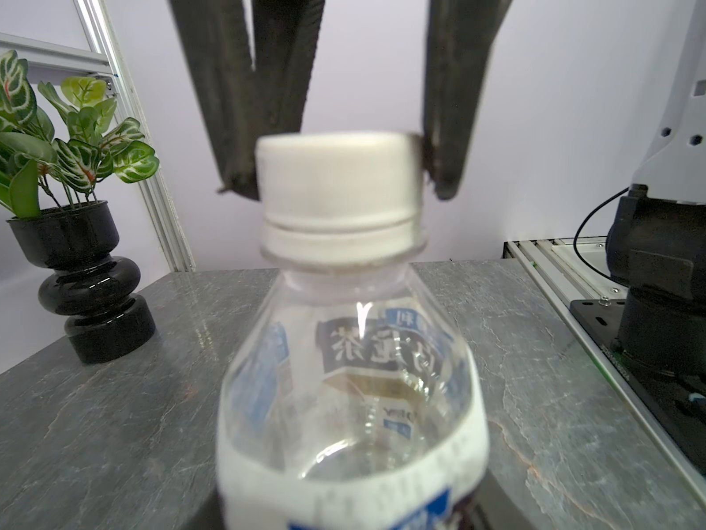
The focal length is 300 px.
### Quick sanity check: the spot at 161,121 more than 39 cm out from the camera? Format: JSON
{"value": true}

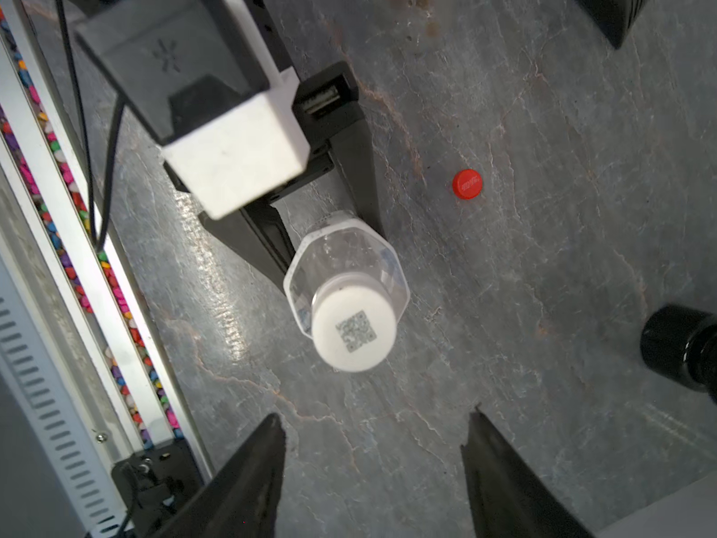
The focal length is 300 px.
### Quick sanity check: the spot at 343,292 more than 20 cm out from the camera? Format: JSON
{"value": false}

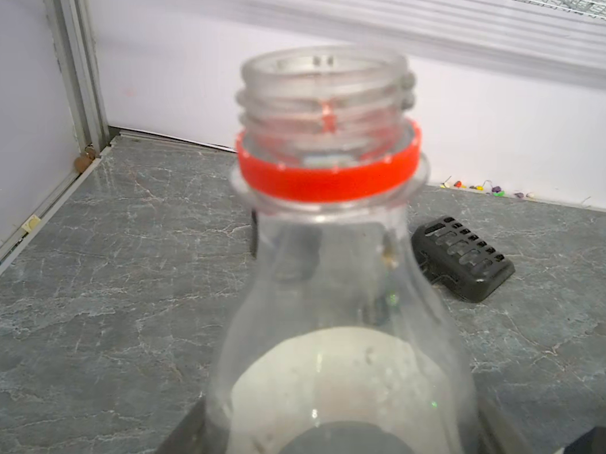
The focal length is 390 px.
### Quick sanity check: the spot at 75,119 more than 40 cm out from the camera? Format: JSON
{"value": true}

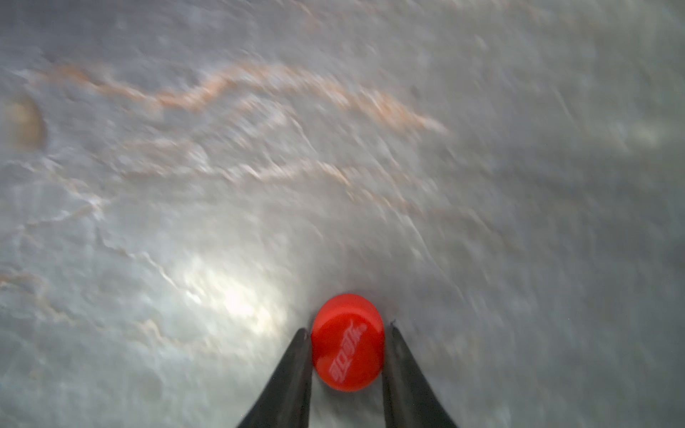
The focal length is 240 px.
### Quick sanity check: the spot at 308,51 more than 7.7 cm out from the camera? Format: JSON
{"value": true}

